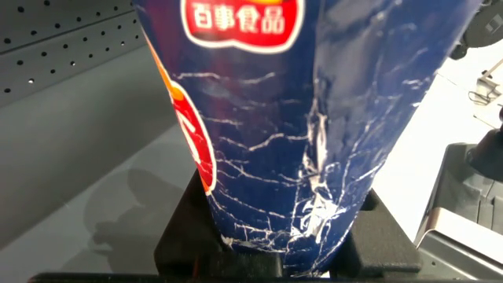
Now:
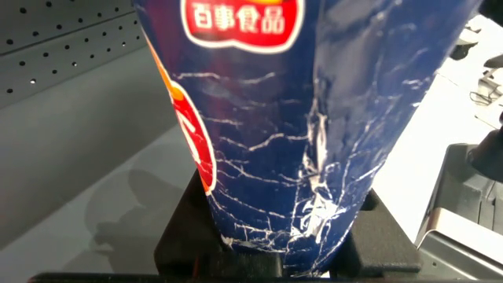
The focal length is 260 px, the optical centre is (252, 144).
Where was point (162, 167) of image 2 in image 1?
[161, 167]
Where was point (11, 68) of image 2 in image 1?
[9, 68]
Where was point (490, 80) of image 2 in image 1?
[488, 80]
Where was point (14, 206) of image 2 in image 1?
[12, 206]
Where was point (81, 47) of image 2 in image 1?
[79, 46]
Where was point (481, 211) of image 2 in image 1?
[480, 211]
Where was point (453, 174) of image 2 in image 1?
[452, 174]
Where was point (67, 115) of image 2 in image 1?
[65, 115]
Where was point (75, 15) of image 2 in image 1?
[73, 14]
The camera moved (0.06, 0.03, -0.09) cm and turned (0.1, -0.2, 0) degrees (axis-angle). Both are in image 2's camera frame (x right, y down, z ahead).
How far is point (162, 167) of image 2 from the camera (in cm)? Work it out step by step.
Match in image 1: (161, 167)
Lens distortion: small
Without the rotation = (161, 167) rotated by (-0.1, 0.2, 0) degrees = (162, 167)
Disparity in x = 162 - 162 = 0 px, too small to triangulate
Estimated depth ≈ 28.2 cm
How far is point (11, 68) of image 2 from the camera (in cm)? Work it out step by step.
Match in image 1: (9, 68)
Lens distortion: small
Without the rotation = (9, 68) rotated by (-0.1, 0.2, 0) degrees = (11, 69)
Disparity in y = 69 - 68 = 1 px, too small to triangulate
Estimated depth ≈ 27.4 cm
